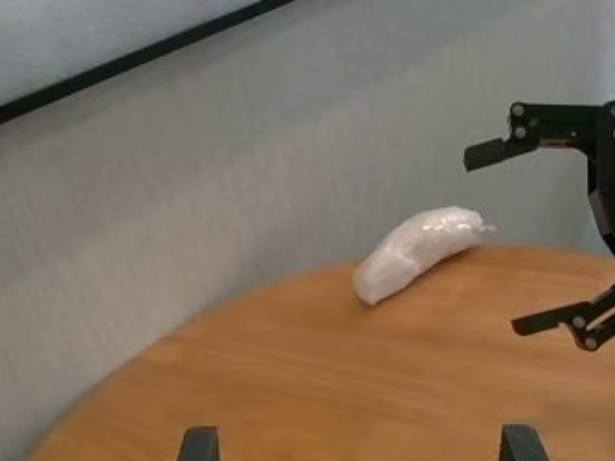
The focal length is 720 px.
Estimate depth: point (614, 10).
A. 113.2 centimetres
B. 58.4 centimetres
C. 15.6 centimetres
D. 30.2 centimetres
A. 113.2 centimetres
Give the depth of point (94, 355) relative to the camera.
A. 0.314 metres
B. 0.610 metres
B. 0.610 metres
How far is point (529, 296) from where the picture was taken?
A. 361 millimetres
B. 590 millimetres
B. 590 millimetres
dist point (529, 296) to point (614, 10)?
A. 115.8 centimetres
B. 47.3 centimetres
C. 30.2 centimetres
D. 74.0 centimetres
D. 74.0 centimetres
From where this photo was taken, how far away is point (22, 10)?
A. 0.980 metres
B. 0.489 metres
B. 0.489 metres
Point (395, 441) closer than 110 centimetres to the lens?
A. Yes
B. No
A. Yes
